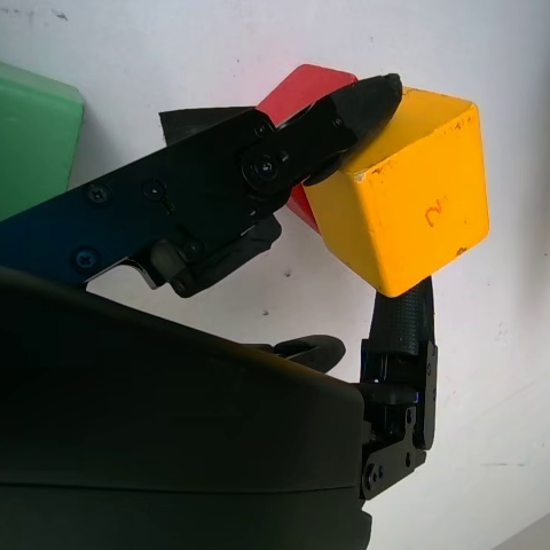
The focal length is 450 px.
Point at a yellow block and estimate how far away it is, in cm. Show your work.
Pixel: (411, 195)
Edge pixels: (346, 264), (480, 124)
Span in the image = √((480 - 346)² + (264 - 124)²) = 194 px
Actual span ≈ 6.0 cm
Distance = focal length × actual span / span in the image = 450 × 6.0 / 194 = 13.9 cm
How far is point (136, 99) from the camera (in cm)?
17.3
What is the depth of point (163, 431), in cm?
6.0
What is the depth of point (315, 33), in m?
0.195
